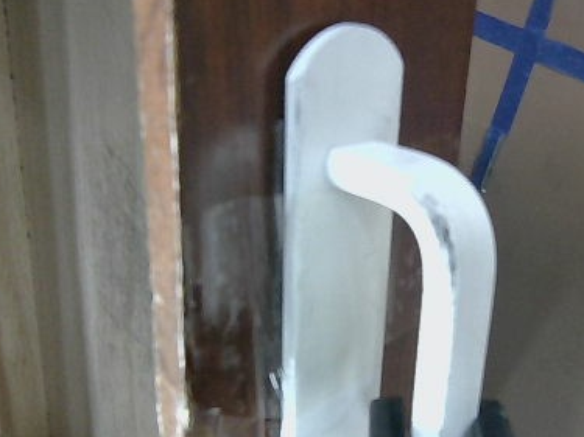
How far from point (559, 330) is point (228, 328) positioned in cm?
20.0

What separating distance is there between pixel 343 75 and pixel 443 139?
0.043 metres

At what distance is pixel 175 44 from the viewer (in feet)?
0.368

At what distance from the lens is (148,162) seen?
123 millimetres

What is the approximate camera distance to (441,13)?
14.9 cm

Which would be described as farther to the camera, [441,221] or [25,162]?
[25,162]

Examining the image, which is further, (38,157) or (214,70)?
(38,157)

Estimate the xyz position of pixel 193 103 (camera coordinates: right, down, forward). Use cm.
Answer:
(-1.5, -1.8, 11.6)

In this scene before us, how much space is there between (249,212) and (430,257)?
32mm

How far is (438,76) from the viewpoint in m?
0.154

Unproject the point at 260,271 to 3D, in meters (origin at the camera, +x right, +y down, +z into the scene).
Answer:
(-0.005, 0.009, 0.131)

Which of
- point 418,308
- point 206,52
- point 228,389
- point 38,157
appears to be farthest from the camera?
point 38,157

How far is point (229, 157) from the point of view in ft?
0.399

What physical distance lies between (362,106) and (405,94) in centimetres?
1.9

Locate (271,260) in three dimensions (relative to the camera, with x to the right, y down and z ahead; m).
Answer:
(-0.004, 0.008, 0.132)

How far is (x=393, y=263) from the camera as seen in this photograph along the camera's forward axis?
152 millimetres

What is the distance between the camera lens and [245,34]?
0.118m

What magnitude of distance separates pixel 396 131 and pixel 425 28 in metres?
0.024

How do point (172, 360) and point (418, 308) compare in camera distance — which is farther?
point (418, 308)

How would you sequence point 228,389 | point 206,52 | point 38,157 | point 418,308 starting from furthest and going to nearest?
1. point 38,157
2. point 418,308
3. point 228,389
4. point 206,52

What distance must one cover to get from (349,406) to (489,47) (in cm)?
18.7

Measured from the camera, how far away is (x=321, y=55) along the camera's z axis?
4.87 inches

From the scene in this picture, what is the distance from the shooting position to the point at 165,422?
13.6 cm
